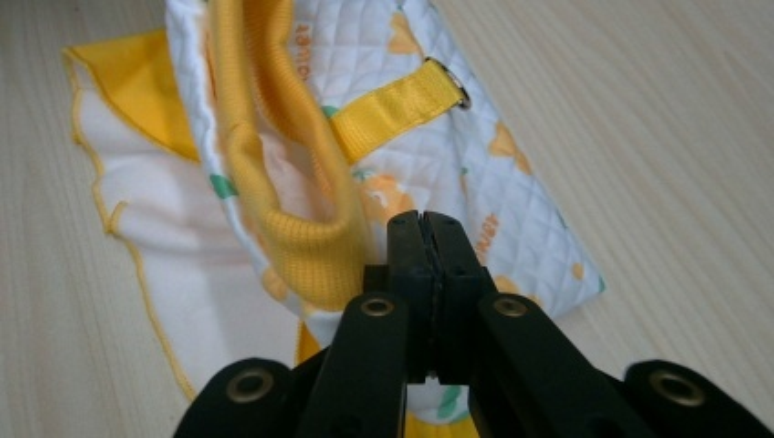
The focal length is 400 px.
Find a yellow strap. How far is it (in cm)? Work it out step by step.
Pixel: (402, 104)
Edge pixels: (384, 88), (408, 131)
Size in pixels = sqrt((408 - 384)**2 + (131 - 88)**2) = 49 px
Actual size ~ 1.9 cm
Depth = focal length * actual size / size in pixels = 400 * 1.9 / 49 = 15.5 cm
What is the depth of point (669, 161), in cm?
20.5
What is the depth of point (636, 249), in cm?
19.0
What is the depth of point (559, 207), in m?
0.193
